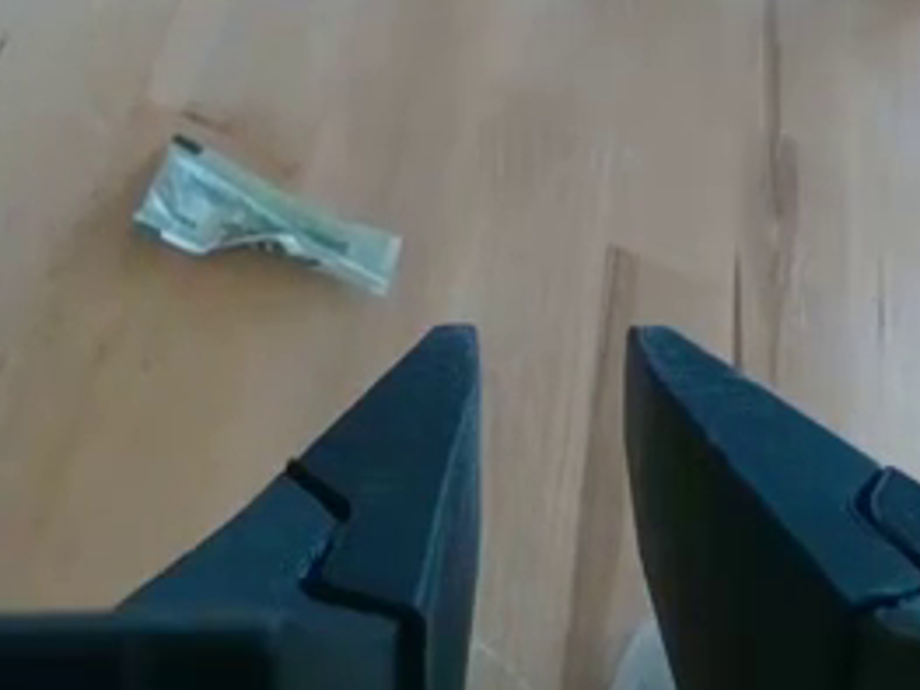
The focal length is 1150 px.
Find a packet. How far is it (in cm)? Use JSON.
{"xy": [260, 218], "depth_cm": 26.8}
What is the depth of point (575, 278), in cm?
31.0
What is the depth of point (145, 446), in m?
0.240
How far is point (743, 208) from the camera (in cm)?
35.1
